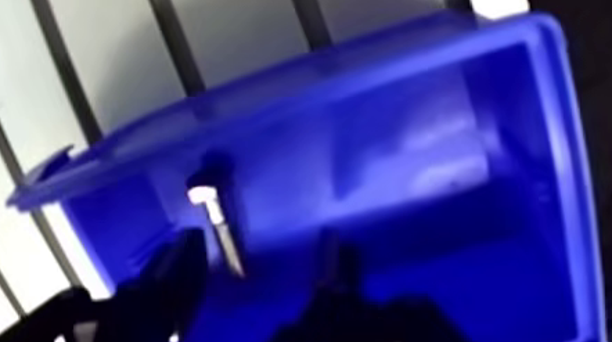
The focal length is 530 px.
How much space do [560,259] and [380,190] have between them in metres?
0.074

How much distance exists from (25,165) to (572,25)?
3.467ft

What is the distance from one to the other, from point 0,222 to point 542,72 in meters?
0.240

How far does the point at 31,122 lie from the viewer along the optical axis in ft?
0.681

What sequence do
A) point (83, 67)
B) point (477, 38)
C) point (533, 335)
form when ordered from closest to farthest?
point (477, 38) → point (533, 335) → point (83, 67)

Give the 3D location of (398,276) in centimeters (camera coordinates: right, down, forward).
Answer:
(3.5, 4.1, 20.0)

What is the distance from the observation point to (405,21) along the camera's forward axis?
0.176 meters

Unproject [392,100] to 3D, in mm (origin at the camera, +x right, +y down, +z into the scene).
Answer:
(30, -25, 185)

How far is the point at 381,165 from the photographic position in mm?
195

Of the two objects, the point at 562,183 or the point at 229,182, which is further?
the point at 229,182

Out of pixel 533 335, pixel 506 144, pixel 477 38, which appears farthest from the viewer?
pixel 506 144

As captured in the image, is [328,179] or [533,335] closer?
[533,335]

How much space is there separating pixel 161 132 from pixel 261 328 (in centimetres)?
9.3

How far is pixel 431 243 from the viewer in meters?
0.200

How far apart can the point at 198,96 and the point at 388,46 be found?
0.256ft

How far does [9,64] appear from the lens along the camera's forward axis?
199mm

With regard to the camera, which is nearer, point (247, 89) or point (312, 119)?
point (247, 89)

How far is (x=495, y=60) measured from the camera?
153 millimetres

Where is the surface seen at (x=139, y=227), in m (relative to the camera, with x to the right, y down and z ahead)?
(-0.066, 0.022, 0.201)

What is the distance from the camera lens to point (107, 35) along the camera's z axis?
0.190m

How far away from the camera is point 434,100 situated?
18.3 cm

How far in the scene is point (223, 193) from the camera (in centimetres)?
19.6

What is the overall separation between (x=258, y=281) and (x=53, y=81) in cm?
11.9
